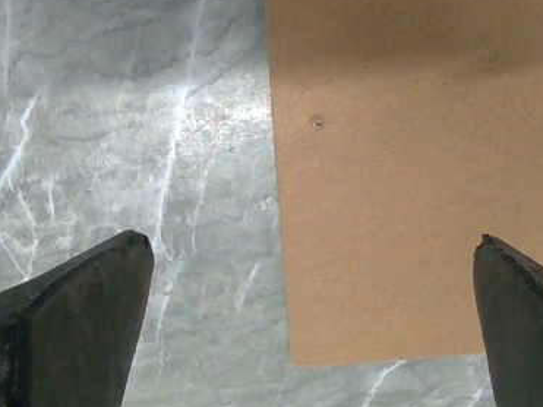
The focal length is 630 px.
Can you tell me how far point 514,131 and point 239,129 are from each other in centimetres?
8.8

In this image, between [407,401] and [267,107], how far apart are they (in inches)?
5.65

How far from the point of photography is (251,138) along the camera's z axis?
0.20 meters

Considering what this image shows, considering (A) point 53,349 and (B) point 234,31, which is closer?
(A) point 53,349

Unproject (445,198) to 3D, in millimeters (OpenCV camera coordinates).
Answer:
(60, -2, 211)

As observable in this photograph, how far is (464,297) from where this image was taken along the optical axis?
0.765ft

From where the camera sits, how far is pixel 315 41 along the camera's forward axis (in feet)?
0.60

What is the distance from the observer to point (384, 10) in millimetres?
177

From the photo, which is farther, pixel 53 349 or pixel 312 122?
pixel 312 122

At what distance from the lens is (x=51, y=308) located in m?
0.10

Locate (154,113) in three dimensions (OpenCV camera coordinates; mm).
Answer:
(-35, -28, 196)

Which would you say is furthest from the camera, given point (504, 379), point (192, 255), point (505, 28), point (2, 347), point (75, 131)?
point (192, 255)

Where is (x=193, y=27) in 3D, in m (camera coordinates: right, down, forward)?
(-0.022, -0.051, 0.182)

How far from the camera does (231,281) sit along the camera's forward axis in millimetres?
230

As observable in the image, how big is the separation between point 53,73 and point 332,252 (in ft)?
0.35

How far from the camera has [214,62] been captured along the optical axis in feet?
0.61

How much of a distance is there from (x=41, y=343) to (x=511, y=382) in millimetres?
82

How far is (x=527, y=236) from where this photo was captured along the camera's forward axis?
218 millimetres

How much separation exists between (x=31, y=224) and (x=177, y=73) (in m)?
0.07

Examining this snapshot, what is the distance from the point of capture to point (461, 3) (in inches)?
6.88

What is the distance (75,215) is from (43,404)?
122mm

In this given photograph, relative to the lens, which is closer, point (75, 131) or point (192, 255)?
point (75, 131)

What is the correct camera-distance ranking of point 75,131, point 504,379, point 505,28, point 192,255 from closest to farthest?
point 504,379, point 505,28, point 75,131, point 192,255
